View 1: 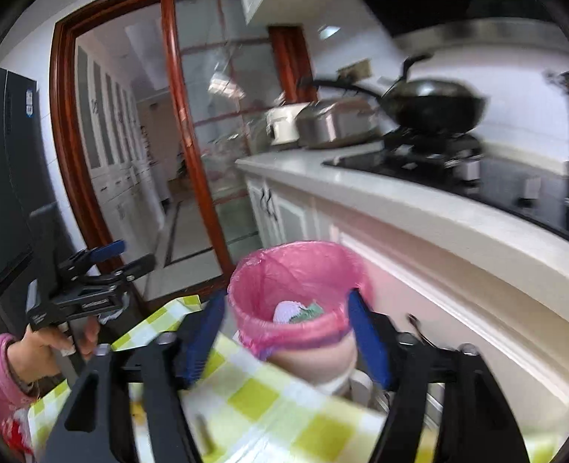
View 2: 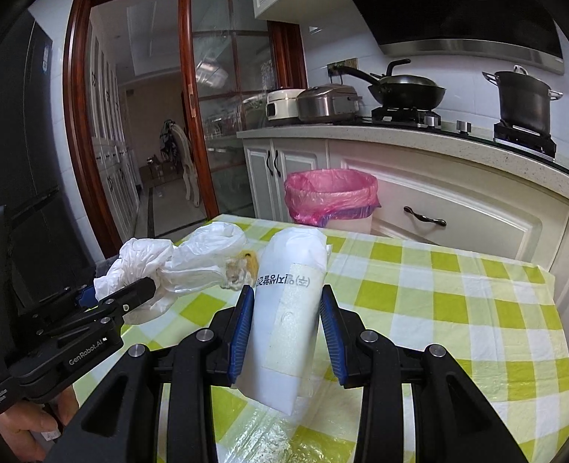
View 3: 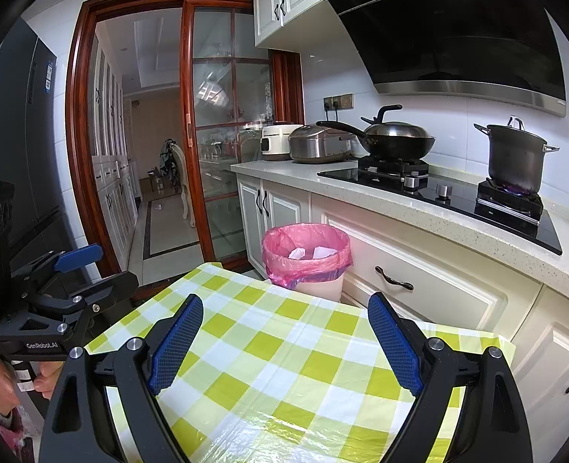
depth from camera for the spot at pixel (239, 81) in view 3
Around 1.38 m.
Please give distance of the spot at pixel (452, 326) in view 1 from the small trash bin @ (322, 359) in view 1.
Roughly 0.21 m in a straight line.
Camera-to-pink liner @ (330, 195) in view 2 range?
0.48 m from the camera.
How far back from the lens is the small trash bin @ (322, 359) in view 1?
0.33 m.
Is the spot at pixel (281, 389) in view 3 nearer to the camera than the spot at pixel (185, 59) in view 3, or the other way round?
The spot at pixel (281, 389) in view 3 is the nearer one.
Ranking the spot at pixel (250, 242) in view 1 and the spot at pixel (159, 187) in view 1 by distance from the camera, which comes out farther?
The spot at pixel (159, 187) in view 1 is further away.
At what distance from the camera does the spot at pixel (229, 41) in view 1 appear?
Approximately 1.06 m.
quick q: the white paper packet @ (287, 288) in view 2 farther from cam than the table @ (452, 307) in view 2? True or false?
False.
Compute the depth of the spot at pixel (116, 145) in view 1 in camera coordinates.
Roughly 1.77 m.
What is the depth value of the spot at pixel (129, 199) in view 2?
About 2.30 m.
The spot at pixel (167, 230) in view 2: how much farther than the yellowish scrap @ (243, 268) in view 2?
Around 1.81 m, I think.
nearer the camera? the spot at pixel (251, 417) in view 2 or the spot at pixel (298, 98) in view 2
The spot at pixel (251, 417) in view 2, it seems.
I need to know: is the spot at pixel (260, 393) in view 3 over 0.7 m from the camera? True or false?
False.
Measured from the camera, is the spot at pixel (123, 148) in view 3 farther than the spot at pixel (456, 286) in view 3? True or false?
True.
